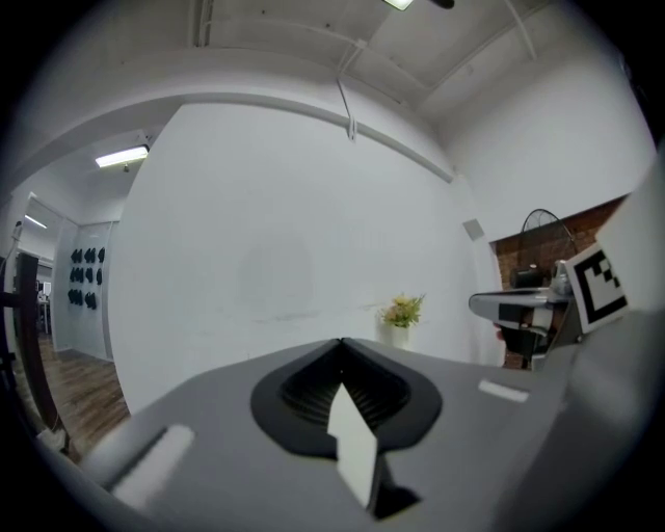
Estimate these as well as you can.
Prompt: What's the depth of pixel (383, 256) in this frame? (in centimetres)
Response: Around 69.9 cm

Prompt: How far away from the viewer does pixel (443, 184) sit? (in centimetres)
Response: Around 124.8 cm

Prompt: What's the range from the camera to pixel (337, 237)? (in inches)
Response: Around 24.1 in

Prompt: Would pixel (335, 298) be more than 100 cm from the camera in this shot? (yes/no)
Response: No

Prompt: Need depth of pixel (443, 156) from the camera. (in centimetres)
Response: Around 134.6 cm

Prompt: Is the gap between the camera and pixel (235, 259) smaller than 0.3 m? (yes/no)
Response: No

